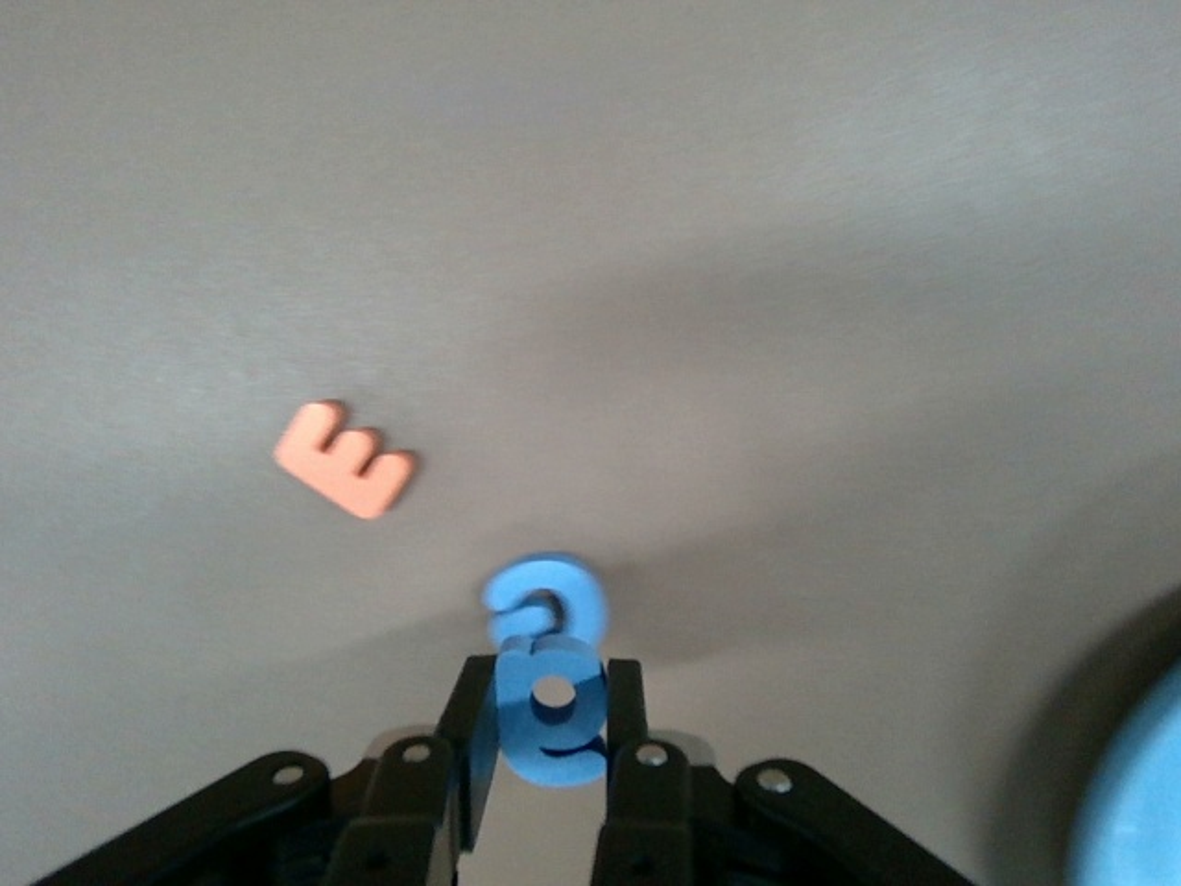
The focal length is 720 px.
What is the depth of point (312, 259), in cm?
18.8
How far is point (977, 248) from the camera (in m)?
0.190
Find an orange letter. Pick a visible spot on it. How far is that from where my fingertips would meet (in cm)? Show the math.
Where the fingertips would meet: pixel (551, 721), depth ≈ 16.4 cm
Orange letter: pixel (329, 460), depth ≈ 19.0 cm
Ahead = object depth - fingertip depth = 19.0 - 16.4 = 2.6 cm
Right of the fingertips ≈ -6.1 cm
Down from the fingertips ≈ -6.0 cm
Distance = √(ahead² + right² + down²) = √(2.6² + (-6.1)² + (-6.0)²) = 8.9 cm
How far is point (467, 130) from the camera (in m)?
0.183
